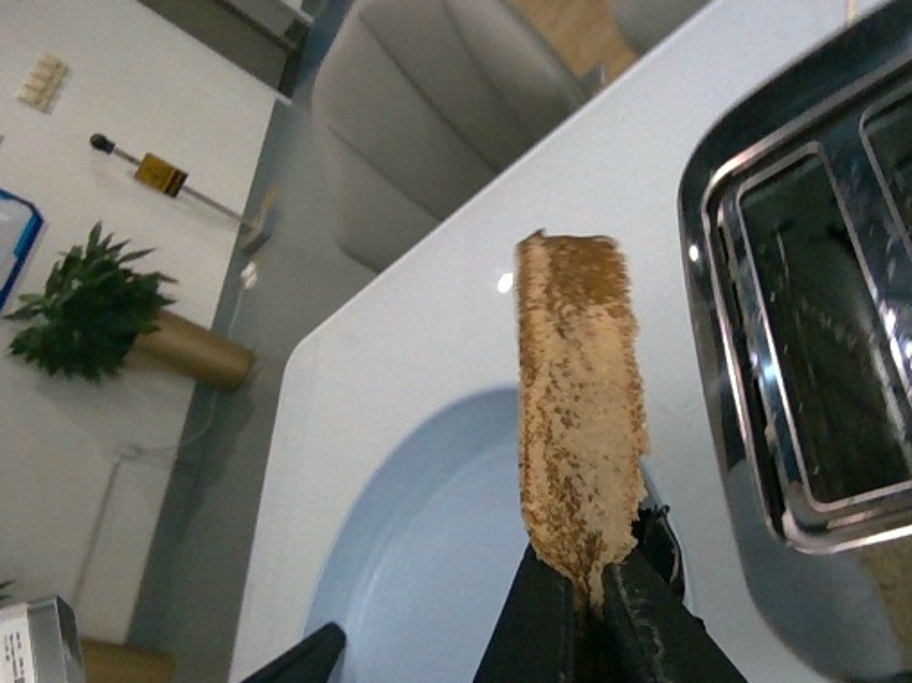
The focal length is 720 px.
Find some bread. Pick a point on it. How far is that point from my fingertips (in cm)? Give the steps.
Where the fingertips would meet: at (545, 528), depth ≈ 10.0 cm
Bread: at (581, 387), depth ≈ 9.5 cm
Ahead = object depth - fingertip depth = 9.5 - 10.0 = -0.5 cm
Right of the fingertips ≈ 0.4 cm
Down from the fingertips ≈ -2.0 cm
Distance = sqrt(ahead^2 + right^2 + down^2) = sqrt((-0.5)^2 + 0.4^2 + (-2.0)^2) = 2.1 cm
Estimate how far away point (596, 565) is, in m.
0.086
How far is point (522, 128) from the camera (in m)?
0.950
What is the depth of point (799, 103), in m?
0.293
